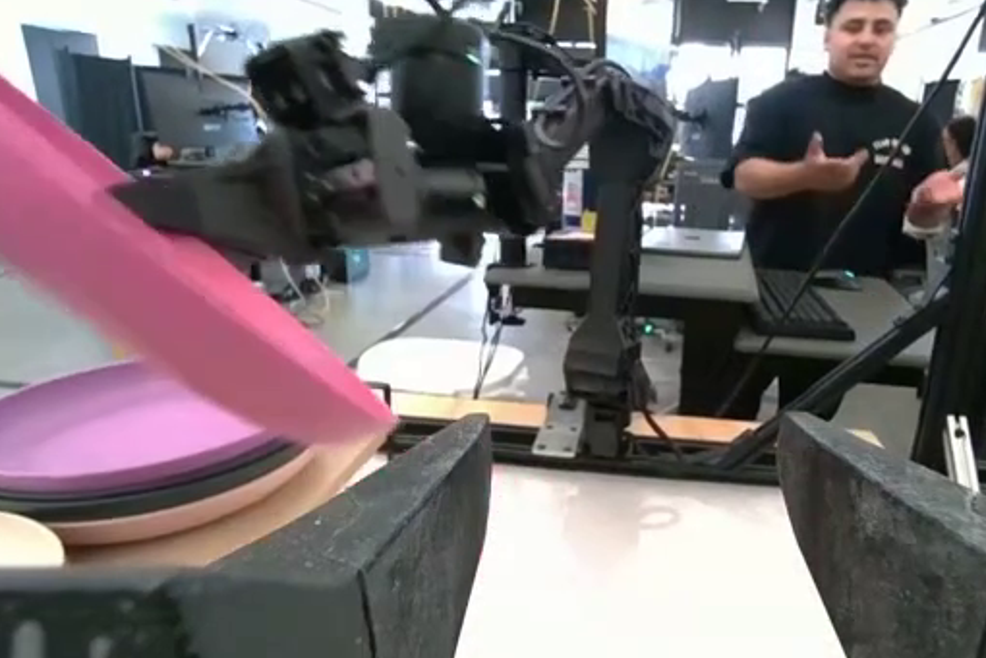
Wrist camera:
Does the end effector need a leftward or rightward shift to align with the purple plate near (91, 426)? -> Left, I think.
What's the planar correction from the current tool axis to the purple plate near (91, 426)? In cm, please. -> Shift 32.7 cm left and 13.3 cm down.
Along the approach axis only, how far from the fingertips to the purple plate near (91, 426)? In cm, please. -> Close to 25.8 cm.
